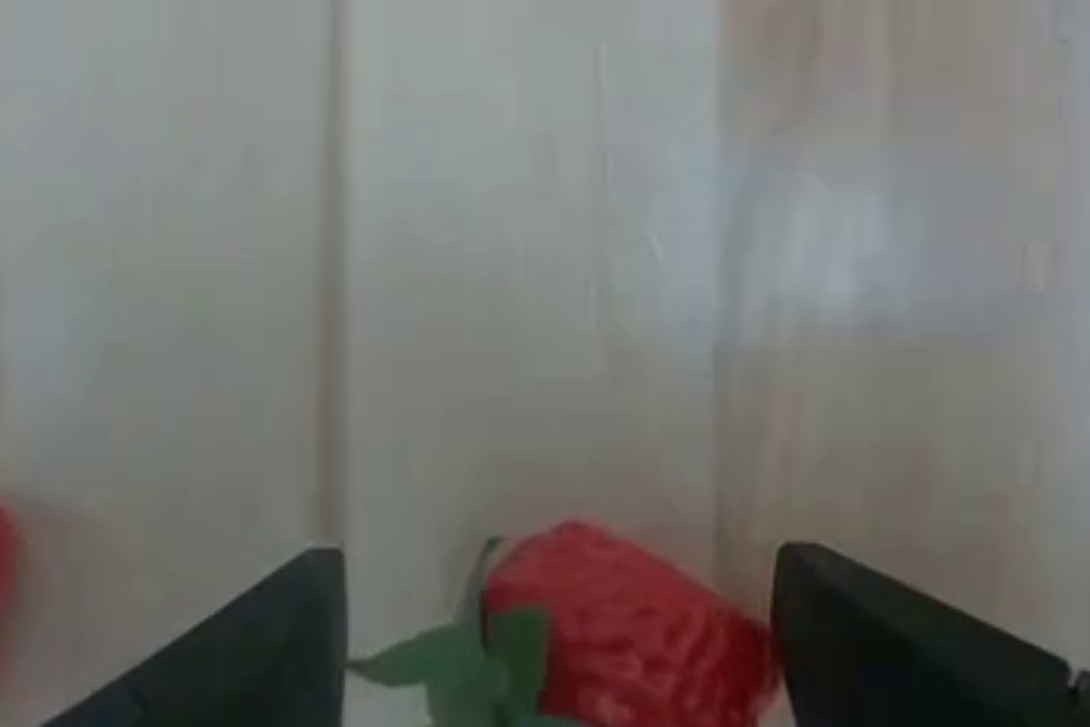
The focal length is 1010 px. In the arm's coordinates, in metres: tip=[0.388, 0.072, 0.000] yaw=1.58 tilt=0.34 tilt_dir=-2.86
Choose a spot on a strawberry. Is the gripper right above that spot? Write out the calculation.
Strawberry: at (597, 678)
Spot straight below the gripper: (564, 581)
Offset right in the picture ≈ 0.004 m
Offset up in the picture ≈ -0.008 m
Picture right, in the arm's axes = (cos(yaw), sin(yaw)) = (cos(1.58), sin(1.58)) = (-0.009, 1.000)
Picture up, in the arm's axes = (-sin(yaw), cos(yaw)) = (-1.000, -0.009)
Move = offset right · picture right + offset up · picture up = 0.004 · (-0.009, 1.000) + (-0.008) · (-1.000, -0.009) = (0.008, 0.004) m
Goal = tip + move = (0.388, 0.072) + (0.008, 0.004) = (0.396, 0.076) m
Distance to move = √(0.008² + 0.004²) = 0.009 m
Lined up (within 0.02 m)? 0.009 < 0.02, so yes
